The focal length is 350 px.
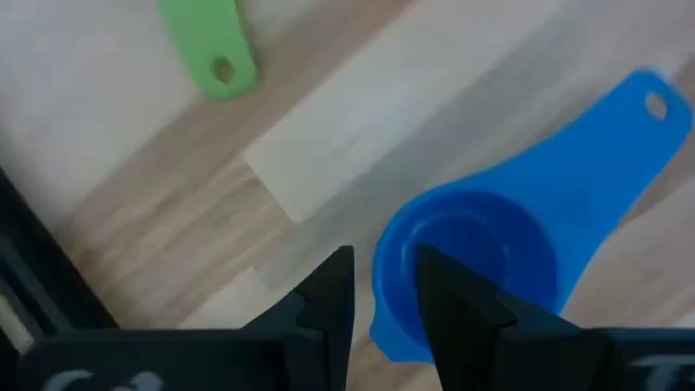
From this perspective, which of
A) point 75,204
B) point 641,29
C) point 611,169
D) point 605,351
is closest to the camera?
point 605,351

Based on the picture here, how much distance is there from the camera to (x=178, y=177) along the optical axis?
0.158m

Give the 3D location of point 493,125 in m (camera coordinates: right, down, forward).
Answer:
(0.060, -0.031, 0.147)

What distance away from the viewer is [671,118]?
4.80 inches

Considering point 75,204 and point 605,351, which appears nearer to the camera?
point 605,351

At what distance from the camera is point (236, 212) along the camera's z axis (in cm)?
15.6

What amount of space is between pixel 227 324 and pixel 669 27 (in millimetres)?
223

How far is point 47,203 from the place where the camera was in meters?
0.164

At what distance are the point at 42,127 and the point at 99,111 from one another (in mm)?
29

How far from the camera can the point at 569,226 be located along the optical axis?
115 millimetres

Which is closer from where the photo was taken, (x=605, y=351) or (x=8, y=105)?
(x=605, y=351)

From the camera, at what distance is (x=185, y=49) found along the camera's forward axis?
15.0cm

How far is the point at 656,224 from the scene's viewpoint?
5.60 inches

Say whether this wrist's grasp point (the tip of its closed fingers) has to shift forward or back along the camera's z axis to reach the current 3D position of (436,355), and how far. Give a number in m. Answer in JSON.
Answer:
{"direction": "back", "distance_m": 0.022}

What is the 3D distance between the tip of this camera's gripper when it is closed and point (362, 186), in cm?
4.9

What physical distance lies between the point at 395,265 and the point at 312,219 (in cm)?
4.7

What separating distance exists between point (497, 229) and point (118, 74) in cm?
17.6

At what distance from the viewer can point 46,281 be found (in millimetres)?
153

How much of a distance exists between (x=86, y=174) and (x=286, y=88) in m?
0.102

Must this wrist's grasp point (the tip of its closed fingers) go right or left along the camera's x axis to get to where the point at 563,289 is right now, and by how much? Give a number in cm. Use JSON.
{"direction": "right", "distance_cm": 5.9}

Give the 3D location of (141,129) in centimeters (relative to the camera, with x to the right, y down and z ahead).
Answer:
(-9.5, -3.2, 15.9)

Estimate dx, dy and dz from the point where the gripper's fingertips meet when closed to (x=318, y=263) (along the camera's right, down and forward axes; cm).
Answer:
(-2.4, 0.9, 4.4)

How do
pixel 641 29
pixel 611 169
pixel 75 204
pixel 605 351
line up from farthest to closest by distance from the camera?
pixel 75 204
pixel 641 29
pixel 611 169
pixel 605 351

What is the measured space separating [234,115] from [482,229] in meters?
0.114

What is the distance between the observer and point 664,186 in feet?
0.465

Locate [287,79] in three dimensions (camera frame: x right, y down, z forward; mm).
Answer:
(-28, -52, 153)
